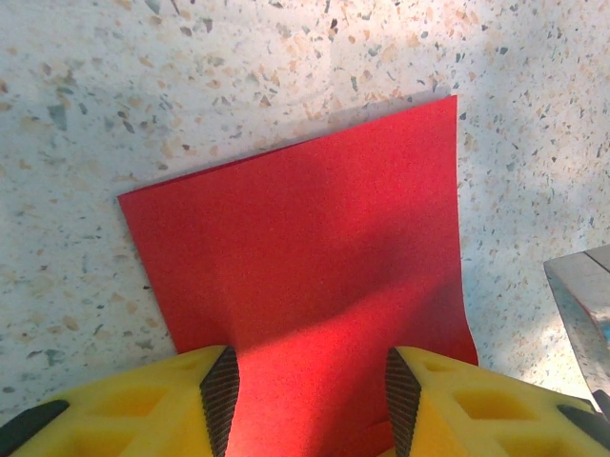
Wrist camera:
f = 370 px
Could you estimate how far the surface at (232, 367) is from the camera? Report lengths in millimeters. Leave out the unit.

91

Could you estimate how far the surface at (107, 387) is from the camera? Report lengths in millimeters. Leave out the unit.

68

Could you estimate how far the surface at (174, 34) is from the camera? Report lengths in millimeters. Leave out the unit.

72

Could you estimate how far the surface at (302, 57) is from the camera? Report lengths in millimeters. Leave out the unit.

86

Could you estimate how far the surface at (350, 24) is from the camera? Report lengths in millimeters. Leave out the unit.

90

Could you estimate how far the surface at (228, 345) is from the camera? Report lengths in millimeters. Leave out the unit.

92

